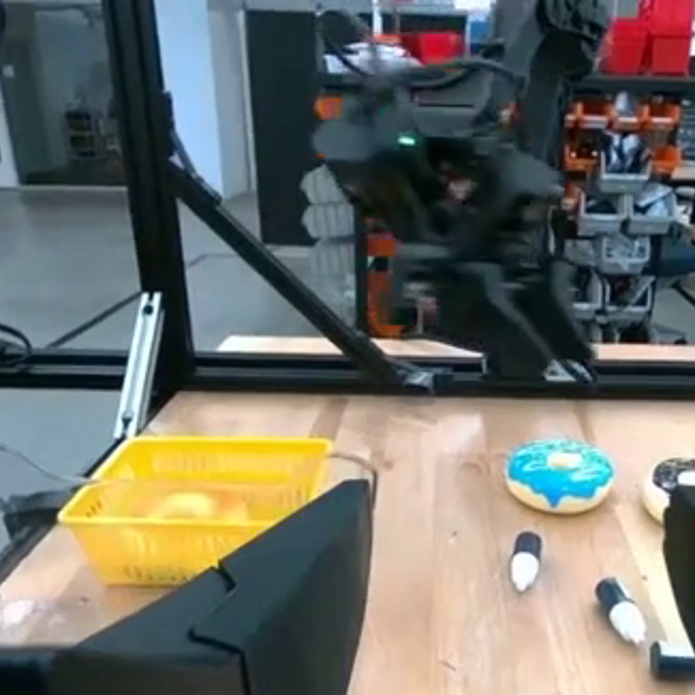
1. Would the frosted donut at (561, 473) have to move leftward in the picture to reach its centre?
Yes.
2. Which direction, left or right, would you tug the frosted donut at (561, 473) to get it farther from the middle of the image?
Right.
